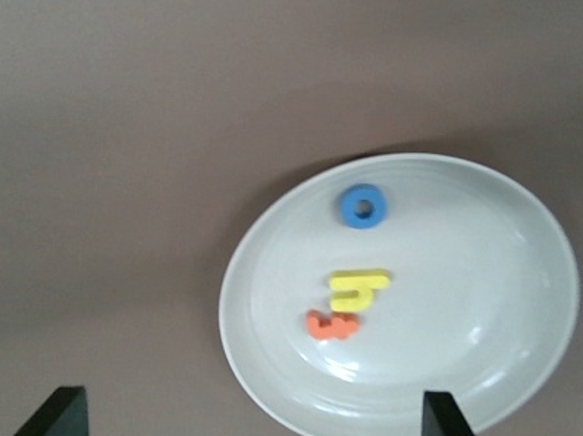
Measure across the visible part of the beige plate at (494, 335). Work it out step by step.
True size: about 19.8 cm
Opposite edges: (226, 353), (572, 249)
Apparent size = sqrt((572 - 226)^2 + (353 - 249)^2) = 361 px
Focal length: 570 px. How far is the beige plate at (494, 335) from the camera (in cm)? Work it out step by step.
Depth = focal length * true size / apparent size = 570 * 19.8 / 361 = 31.3 cm
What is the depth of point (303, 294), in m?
0.33
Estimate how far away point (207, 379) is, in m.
0.36
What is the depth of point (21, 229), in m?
0.32
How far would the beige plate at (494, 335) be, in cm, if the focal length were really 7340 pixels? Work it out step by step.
Depth = focal length * true size / apparent size = 7340 * 19.8 / 361 = 402.6 cm
